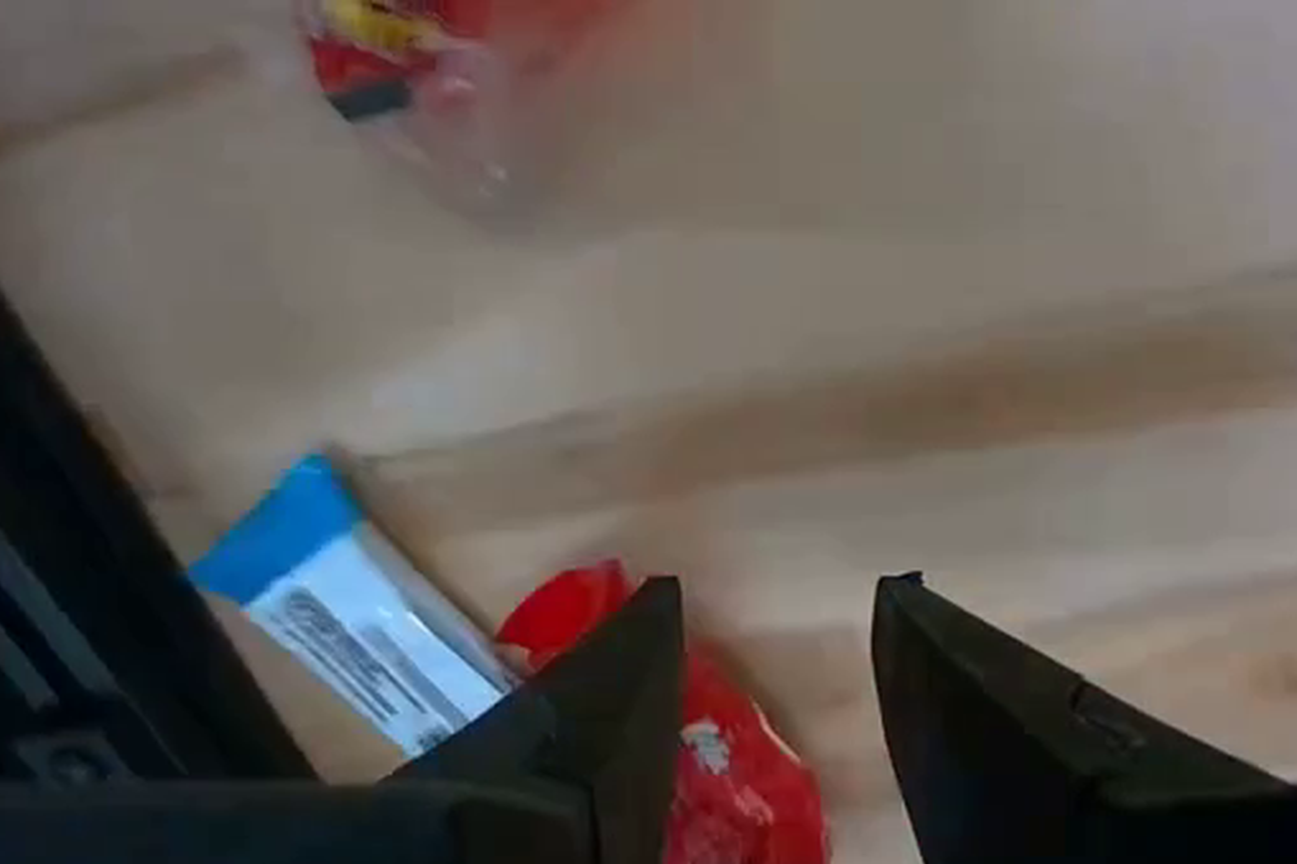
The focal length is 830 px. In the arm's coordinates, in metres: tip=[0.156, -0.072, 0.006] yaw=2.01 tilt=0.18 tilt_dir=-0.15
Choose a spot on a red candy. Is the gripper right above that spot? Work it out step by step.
Red candy: at (745, 773)
Spot straight below the gripper: (785, 516)
Offset right in the image ≈ -0.005 m
Offset up in the image ≈ -0.037 m
Image right, in the arm's axes = (cos(yaw), sin(yaw)) = (cos(2.01), sin(2.01)) = (-0.425, 0.905)
Image up, in the arm's axes = (-sin(yaw), cos(yaw)) = (-0.905, -0.425)
Move = offset right * image right + offset up * image up = -0.005 * (-0.425, 0.905) + (-0.037) * (-0.905, -0.425) = (0.036, 0.011) m
New position = tip + move = (0.156, -0.072) + (0.036, 0.011) = (0.192, -0.061) m
Length of the move = sqrt(0.036^2 + 0.011^2) = 0.038 m
Lined up (within 0.02 m)? 0.038 >= 0.02, so no
